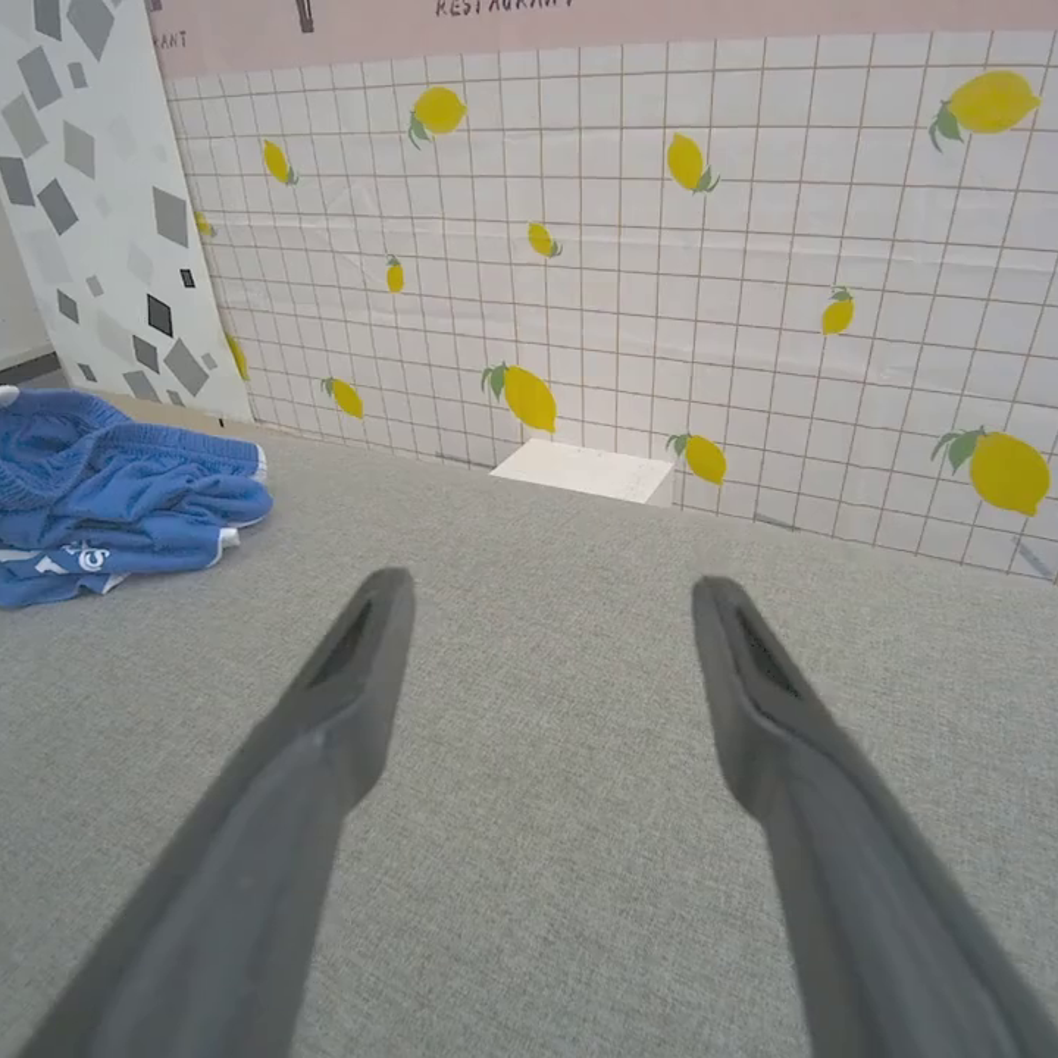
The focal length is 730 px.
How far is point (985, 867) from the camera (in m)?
0.223
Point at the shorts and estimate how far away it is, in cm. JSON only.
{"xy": [58, 506], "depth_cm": 35.5}
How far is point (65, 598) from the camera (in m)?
0.377
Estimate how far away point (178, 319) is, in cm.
128.2
